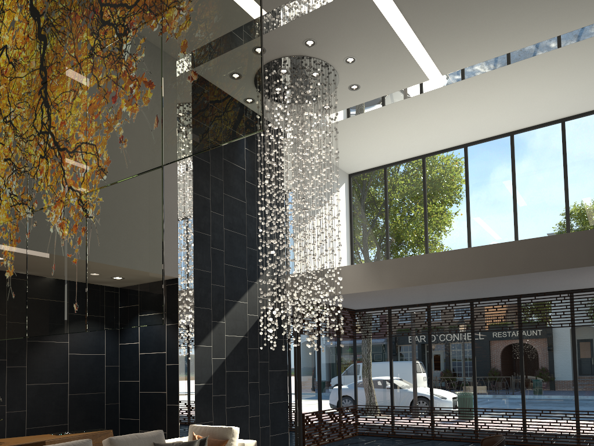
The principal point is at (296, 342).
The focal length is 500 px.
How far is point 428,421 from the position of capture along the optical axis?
10286 millimetres

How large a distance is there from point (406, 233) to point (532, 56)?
13.3 feet

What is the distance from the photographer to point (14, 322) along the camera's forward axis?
2.32 m

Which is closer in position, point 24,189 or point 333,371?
point 24,189

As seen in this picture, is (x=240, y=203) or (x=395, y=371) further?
(x=395, y=371)

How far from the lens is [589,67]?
752 centimetres

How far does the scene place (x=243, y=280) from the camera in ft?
26.8

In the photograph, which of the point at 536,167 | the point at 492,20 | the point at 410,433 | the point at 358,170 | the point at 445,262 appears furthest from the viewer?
the point at 358,170

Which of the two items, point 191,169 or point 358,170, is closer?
point 191,169

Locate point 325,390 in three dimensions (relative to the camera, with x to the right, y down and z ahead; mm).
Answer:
(571, 958, 10158)

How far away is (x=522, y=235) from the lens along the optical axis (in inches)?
370

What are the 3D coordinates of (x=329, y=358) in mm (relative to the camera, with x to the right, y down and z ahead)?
(680, 317, 10371)

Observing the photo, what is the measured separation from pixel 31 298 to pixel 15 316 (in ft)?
0.49

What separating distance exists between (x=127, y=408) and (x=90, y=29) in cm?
612

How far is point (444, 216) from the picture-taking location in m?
10.2

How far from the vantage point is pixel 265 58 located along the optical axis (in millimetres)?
7164

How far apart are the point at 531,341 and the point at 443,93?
4619 mm

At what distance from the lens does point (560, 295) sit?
896 centimetres

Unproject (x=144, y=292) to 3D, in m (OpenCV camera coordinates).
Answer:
(-0.55, -0.18, 1.81)

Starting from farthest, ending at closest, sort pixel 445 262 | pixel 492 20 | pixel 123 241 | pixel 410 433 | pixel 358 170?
1. pixel 358 170
2. pixel 410 433
3. pixel 445 262
4. pixel 492 20
5. pixel 123 241

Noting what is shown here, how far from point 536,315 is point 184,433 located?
21.8 feet

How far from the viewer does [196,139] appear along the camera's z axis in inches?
66.5

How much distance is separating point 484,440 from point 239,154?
6135 mm
